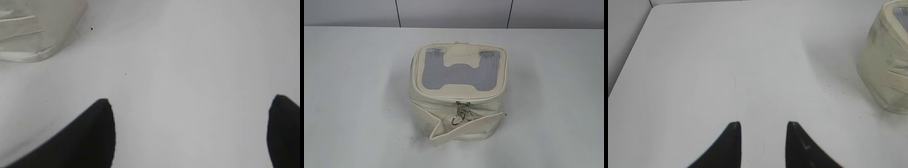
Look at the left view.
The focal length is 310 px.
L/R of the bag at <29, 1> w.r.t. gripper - left
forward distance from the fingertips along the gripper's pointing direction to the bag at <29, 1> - 24 cm
